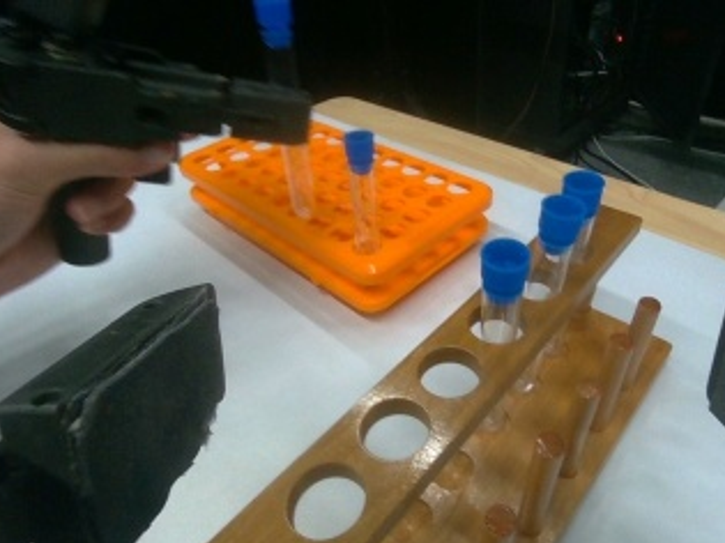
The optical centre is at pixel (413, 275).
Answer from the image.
Along the camera axes (x right, y down, z forward), how far is the test tube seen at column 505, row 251 from the camera in each direction? Give signed values in m. (0.031, -0.008, 0.168)
